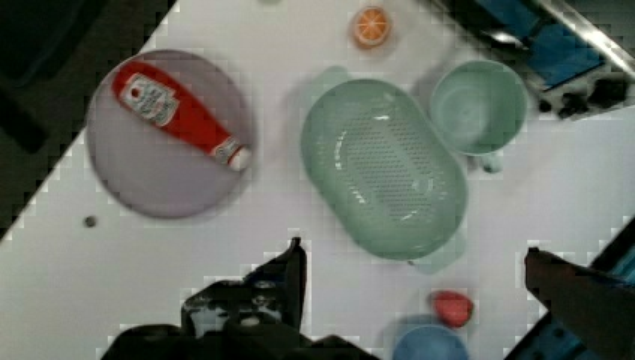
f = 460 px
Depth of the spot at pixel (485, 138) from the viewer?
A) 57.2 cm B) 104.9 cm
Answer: A) 57.2 cm
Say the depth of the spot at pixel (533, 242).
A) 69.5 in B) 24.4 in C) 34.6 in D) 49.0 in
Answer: B) 24.4 in
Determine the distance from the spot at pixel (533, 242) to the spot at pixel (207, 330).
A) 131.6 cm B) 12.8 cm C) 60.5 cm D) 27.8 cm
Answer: C) 60.5 cm
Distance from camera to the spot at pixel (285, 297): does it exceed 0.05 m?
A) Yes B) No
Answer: A) Yes
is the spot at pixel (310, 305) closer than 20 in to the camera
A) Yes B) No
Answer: B) No
